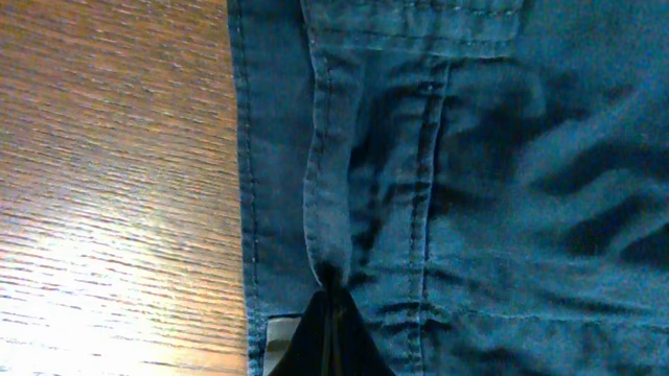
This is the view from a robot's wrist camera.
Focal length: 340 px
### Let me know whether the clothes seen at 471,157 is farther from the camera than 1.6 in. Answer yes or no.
yes

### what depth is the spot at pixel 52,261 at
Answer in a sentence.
It's roughly 3.7 in from the lens.

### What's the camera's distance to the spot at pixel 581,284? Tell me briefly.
Depth: 4.3 in.

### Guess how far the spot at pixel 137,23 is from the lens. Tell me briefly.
Looks like 3.1 in.

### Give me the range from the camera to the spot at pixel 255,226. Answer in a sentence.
That's 3.7 in.

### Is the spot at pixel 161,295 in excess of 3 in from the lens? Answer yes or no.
yes

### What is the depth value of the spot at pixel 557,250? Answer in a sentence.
It's about 4.1 in away.

